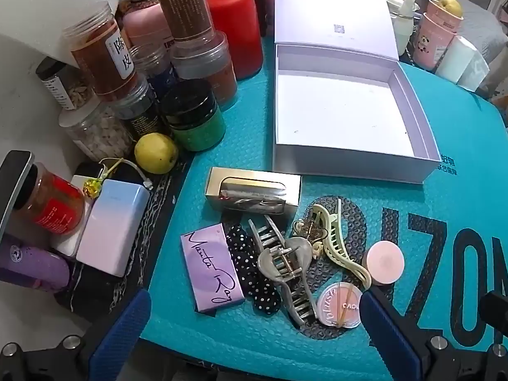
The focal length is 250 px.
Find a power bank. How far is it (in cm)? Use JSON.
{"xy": [111, 225], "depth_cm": 28.5}
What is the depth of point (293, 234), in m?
0.282
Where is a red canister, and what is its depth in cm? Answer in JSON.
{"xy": [233, 31], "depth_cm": 30.5}
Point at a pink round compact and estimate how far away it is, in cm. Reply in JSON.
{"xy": [385, 263], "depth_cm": 25.6}
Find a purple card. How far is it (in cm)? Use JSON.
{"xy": [212, 270], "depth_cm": 27.0}
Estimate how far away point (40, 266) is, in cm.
23.2
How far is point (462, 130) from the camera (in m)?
0.346
